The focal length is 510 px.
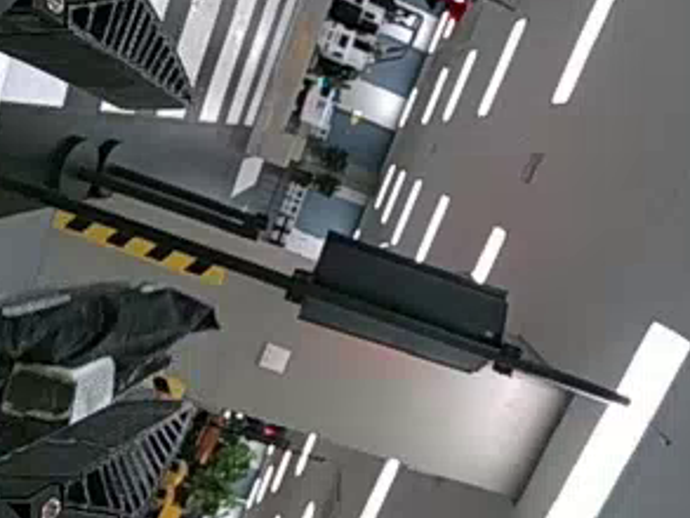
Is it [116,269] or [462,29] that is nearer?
[116,269]

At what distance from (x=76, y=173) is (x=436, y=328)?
1666 millimetres

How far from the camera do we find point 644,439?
6.390 feet

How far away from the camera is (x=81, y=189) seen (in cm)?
233.3

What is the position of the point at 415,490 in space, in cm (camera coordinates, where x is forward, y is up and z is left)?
(392.1, -179.7, -55.4)

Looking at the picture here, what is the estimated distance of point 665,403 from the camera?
190.5 centimetres

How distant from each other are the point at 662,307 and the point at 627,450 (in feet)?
2.04

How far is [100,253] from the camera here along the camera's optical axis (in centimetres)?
228.2

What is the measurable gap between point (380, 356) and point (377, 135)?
6354mm

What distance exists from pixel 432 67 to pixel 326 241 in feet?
23.91

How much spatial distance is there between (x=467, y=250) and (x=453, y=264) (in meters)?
0.31

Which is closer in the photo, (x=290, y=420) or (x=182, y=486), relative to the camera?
(x=290, y=420)

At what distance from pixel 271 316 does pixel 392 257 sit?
839 mm

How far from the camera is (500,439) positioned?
2.51 meters

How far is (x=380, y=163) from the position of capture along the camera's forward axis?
833.6cm

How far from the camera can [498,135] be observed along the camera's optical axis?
16.757 ft

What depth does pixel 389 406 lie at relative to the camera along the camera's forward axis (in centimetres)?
246.7

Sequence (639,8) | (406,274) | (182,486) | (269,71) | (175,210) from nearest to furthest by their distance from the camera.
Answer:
(406,274), (175,210), (639,8), (269,71), (182,486)

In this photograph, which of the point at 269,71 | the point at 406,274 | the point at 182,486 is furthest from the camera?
the point at 182,486

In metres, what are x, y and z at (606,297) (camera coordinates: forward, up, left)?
(2.497, -0.198, -1.330)

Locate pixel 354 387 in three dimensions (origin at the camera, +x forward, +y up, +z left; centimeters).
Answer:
(244.5, -61.3, -5.1)

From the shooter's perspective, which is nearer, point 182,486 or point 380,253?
point 380,253

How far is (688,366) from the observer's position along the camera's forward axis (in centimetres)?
185.0
